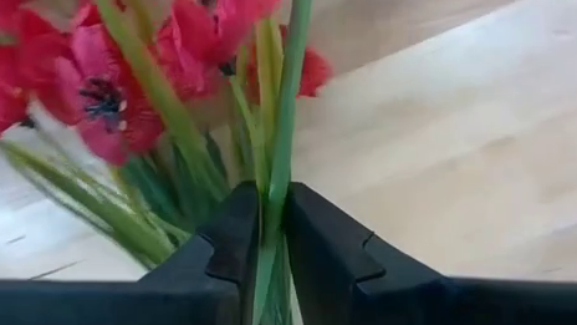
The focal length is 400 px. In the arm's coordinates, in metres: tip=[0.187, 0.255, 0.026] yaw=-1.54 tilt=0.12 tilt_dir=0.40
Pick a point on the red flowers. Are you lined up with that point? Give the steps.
Red flowers: at (107, 67)
Where the gripper would land: (271, 159)
Offset right in the picture: about -0.047 m
Offset up in the picture: about 0.035 m
Picture right, in the arm's axes = (cos(yaw), sin(yaw)) = (cos(-1.54), sin(-1.54)) = (0.031, -1.000)
Picture up, in the arm's axes = (-sin(yaw), cos(yaw)) = (1.000, 0.031)
Move = offset right * picture right + offset up * picture up = -0.047 * (0.031, -1.000) + 0.035 * (1.000, 0.031) = (0.034, 0.048) m
New position = tip + move = (0.187, 0.255) + (0.034, 0.048) = (0.221, 0.303) m
Distance to move = sqrt(0.034^2 + 0.048^2) = 0.059 m
Lined up (within 0.02 m)? 0.059 >= 0.02, so no
